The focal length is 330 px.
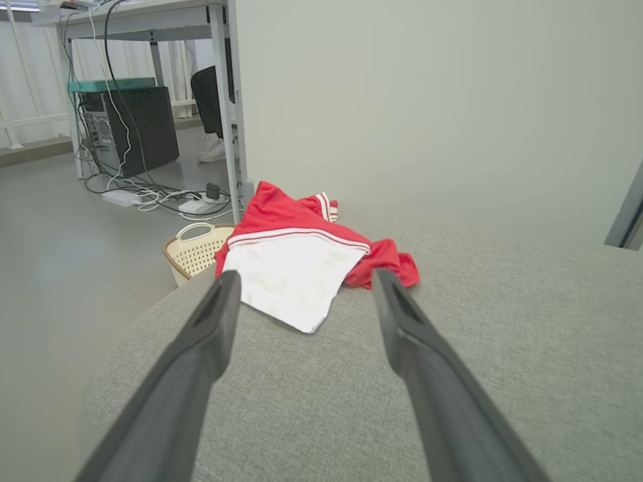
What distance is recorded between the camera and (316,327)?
0.285 m

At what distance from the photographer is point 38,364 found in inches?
26.60

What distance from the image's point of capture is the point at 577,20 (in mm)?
604

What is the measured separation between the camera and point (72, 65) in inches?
56.49

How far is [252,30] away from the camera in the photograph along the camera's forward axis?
855 mm

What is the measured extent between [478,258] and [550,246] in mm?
122

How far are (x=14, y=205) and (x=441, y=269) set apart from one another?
1880 mm

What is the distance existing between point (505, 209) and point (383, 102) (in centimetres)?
39.0

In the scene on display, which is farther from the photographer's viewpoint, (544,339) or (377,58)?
(377,58)

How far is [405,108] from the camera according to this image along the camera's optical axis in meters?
0.789

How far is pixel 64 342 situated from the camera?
742 millimetres

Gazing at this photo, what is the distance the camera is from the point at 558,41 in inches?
24.74

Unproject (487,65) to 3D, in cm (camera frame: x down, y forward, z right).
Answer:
(-36.6, 69.1, 34.6)

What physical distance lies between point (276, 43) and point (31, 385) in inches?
37.86

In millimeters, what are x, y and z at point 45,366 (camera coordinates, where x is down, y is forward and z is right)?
(275, 674, -603)

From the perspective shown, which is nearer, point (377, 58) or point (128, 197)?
point (377, 58)

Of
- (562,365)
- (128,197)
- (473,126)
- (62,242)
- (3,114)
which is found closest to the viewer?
(562,365)

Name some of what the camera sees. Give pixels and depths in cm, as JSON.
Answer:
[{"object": "black computer tower", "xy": [134, 130], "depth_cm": 168.4}]
